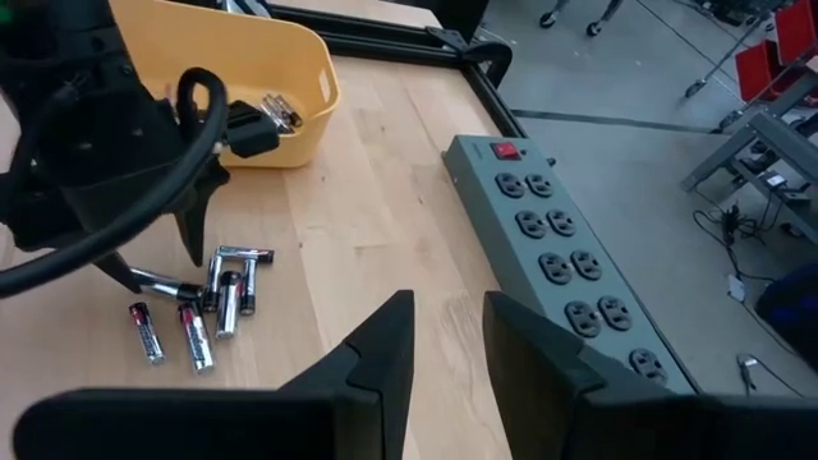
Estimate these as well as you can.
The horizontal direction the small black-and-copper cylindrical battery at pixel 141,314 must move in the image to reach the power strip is right.
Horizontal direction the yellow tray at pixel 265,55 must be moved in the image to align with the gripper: right.
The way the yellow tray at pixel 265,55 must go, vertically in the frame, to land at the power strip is down.
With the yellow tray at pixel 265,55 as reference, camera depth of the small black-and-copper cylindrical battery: closer.
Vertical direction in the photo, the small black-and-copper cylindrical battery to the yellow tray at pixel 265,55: up.
